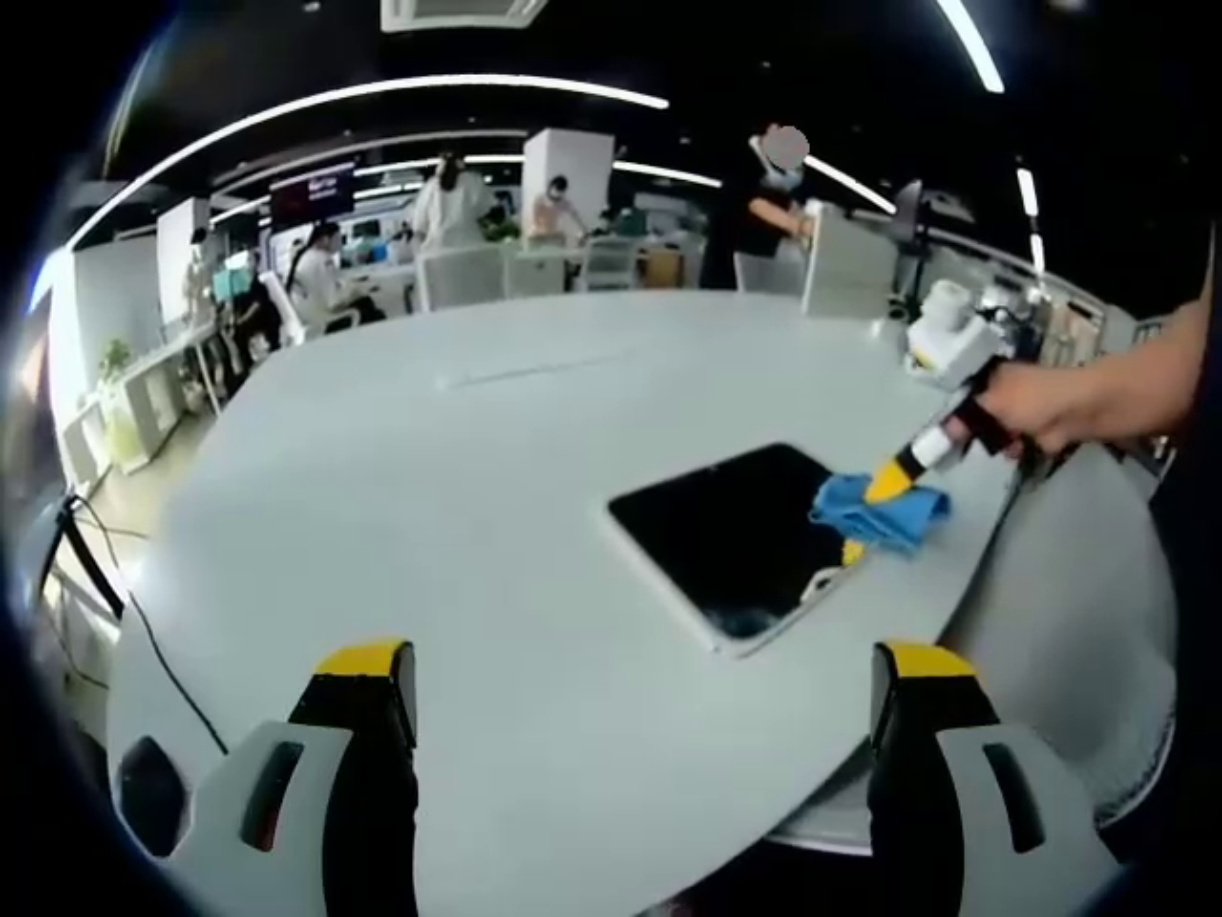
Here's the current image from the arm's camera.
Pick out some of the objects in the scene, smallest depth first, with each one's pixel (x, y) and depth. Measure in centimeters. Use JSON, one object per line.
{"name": "black tablet", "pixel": [736, 535], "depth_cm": 30.2}
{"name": "black monitor", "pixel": [907, 224], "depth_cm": 141.8}
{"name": "grey chair", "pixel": [449, 277], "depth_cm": 156.2}
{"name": "grey chair", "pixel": [753, 274], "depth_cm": 157.0}
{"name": "grey chair", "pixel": [610, 264], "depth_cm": 300.4}
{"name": "black monitor", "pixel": [367, 228], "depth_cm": 410.6}

